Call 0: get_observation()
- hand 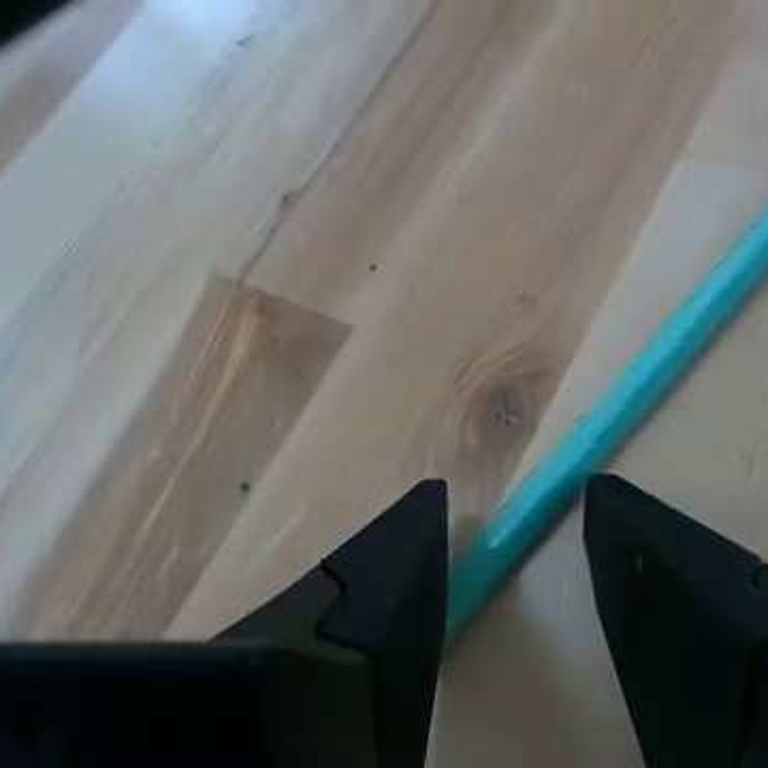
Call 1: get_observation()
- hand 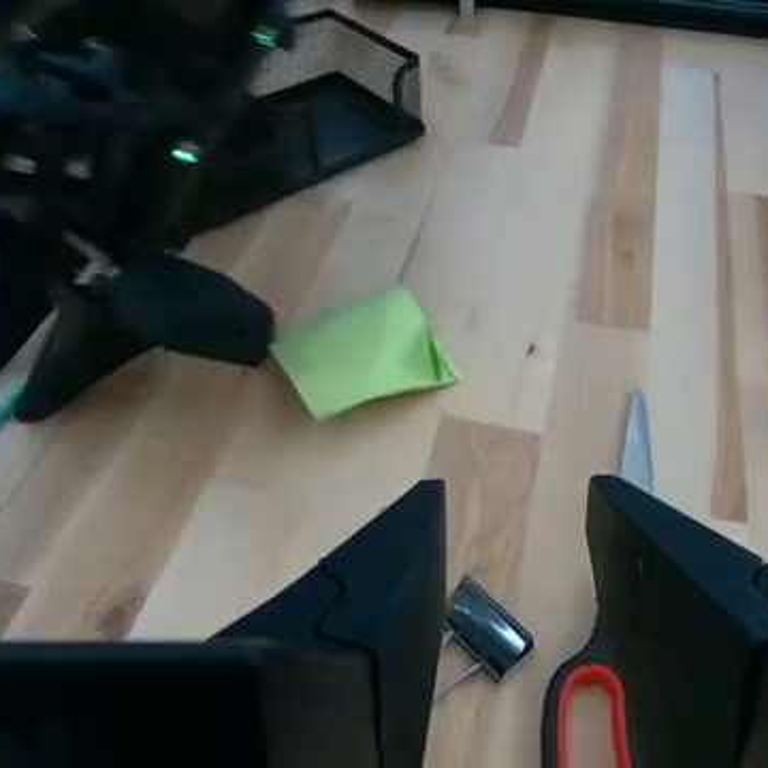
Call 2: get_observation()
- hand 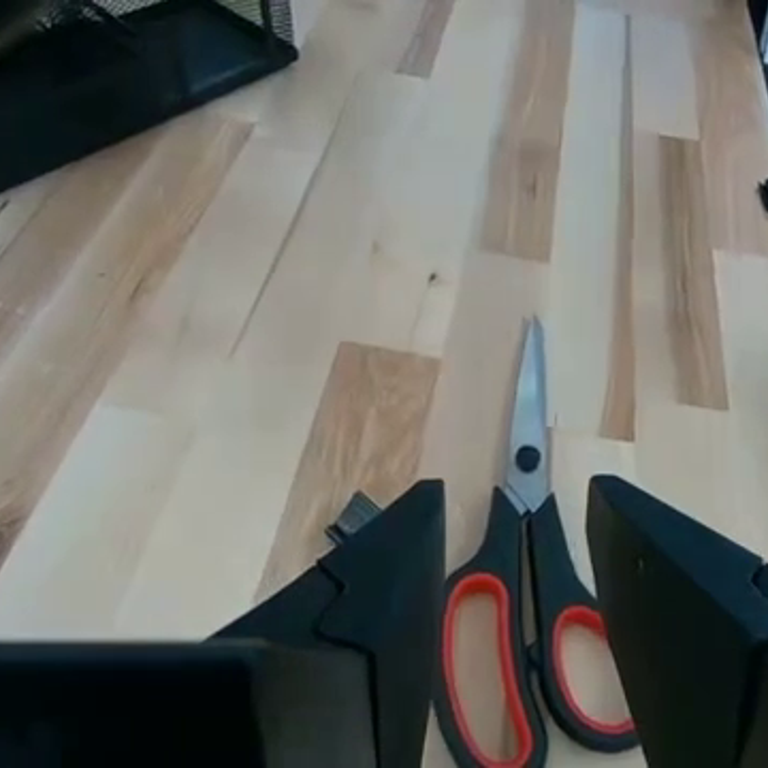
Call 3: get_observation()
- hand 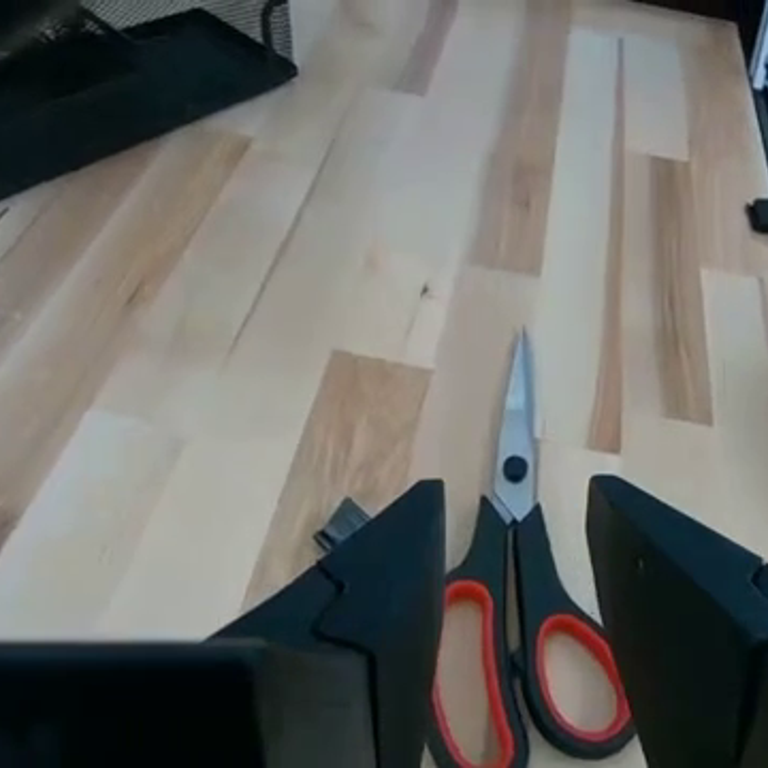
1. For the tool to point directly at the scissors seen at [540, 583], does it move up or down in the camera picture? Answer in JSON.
{"answer": "down"}
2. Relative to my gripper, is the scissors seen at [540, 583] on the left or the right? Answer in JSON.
{"answer": "right"}
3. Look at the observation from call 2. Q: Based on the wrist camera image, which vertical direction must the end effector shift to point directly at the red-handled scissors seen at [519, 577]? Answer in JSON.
{"answer": "down"}
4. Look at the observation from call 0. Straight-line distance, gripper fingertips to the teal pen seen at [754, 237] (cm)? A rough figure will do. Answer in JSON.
{"answer_cm": 6}
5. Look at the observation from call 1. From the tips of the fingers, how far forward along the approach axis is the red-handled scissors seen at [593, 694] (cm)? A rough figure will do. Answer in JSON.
{"answer_cm": 9}
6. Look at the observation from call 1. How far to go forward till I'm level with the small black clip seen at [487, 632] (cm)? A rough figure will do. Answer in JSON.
{"answer_cm": 10}
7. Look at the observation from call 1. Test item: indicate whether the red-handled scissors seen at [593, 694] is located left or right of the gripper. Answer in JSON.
{"answer": "right"}
